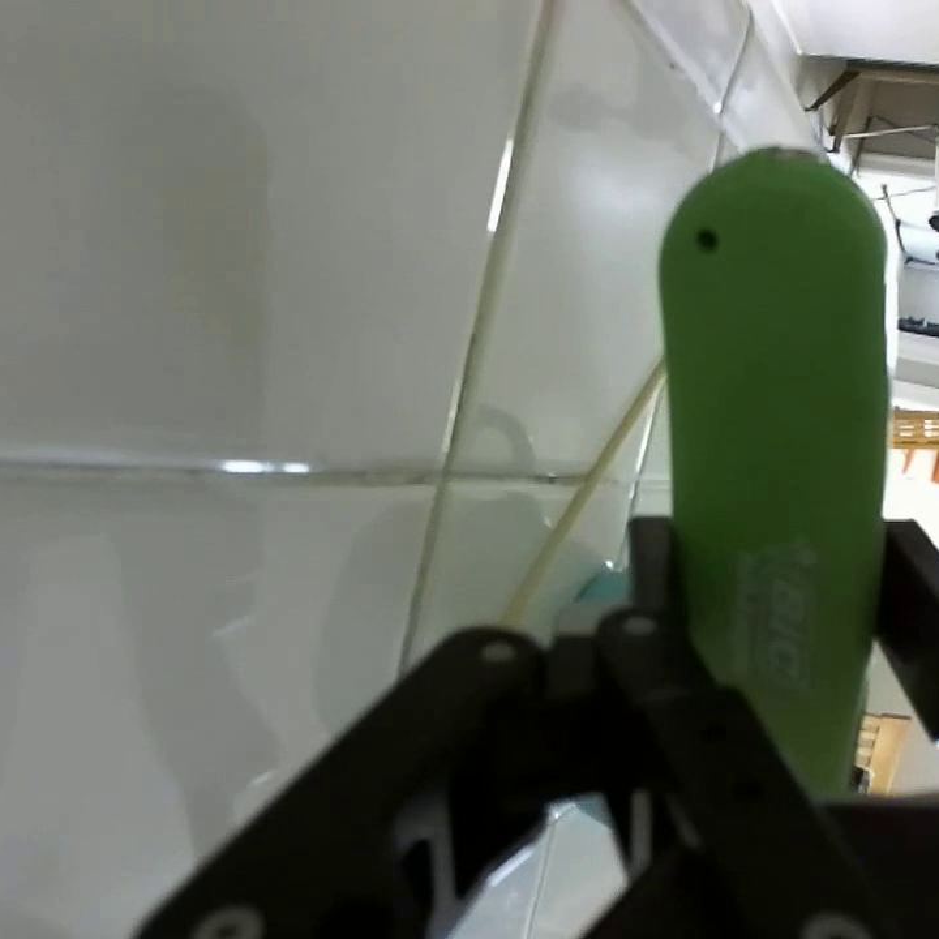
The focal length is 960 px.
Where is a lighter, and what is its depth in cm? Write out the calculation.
Position in the image: (777, 393)
Opposite edges: (670, 473), (884, 469)
Span in pixels = sqrt((884 - 670)^2 + (473 - 469)^2) = 214 px
True span ≈ 3.2 cm
Distance = focal length * true span / span in pixels = 960 * 3.2 / 214 = 14.4 cm
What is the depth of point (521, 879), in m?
0.28
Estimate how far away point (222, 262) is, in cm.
13.1
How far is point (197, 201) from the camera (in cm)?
12.4
